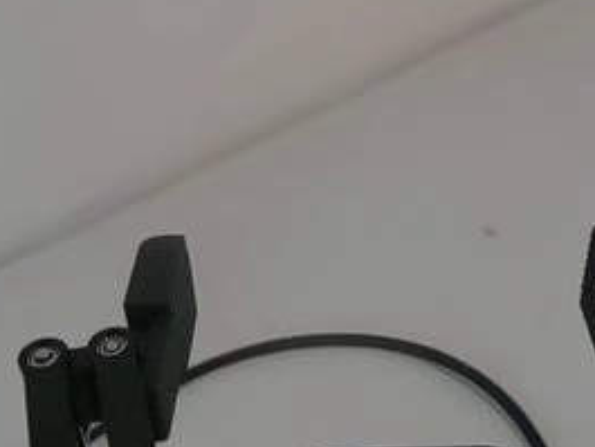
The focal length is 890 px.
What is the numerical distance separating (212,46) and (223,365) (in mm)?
190

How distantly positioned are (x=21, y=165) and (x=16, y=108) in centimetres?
2.9

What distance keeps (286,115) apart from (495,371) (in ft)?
0.80

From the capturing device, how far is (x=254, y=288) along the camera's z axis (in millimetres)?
402

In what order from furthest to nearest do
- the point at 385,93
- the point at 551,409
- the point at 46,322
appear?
the point at 385,93
the point at 46,322
the point at 551,409

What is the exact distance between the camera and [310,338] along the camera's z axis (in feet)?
1.20

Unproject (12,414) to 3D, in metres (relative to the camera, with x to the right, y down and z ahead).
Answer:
(-0.119, 0.080, 0.381)

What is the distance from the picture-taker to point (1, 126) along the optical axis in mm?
421

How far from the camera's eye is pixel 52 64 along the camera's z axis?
1.389 feet

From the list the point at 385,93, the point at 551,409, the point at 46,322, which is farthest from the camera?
the point at 385,93

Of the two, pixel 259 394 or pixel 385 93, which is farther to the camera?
pixel 385 93

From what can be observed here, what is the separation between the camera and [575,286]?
0.36 m

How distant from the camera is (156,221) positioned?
1.518ft

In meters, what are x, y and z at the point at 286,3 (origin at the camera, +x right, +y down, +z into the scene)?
(-0.006, -0.124, 0.497)

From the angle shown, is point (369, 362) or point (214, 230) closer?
point (369, 362)

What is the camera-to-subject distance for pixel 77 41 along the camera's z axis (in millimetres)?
427

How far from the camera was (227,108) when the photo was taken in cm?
49.6

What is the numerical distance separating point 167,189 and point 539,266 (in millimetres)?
209

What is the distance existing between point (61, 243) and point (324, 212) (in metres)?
0.14

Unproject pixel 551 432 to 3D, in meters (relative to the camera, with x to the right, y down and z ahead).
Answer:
(0.088, 0.073, 0.302)

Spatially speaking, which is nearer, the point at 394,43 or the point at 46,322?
the point at 46,322

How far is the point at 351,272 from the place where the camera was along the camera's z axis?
39.8 cm

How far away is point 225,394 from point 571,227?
0.17 m
